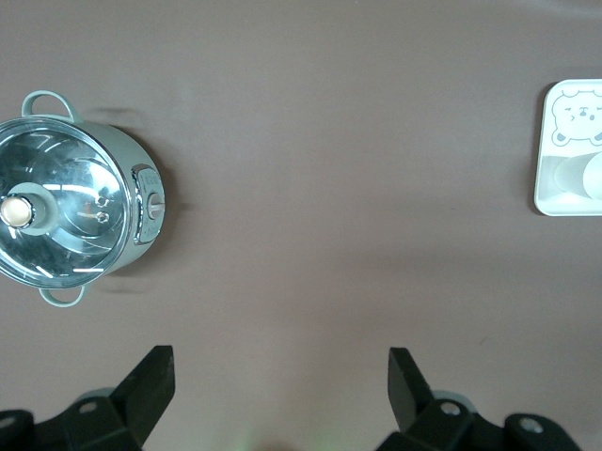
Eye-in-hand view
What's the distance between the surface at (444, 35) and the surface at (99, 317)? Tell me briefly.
Best guess: 0.778 m.
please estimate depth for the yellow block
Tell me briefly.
There isn't a yellow block in this view.
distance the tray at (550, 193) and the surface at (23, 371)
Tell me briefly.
It's about 1.025 m.
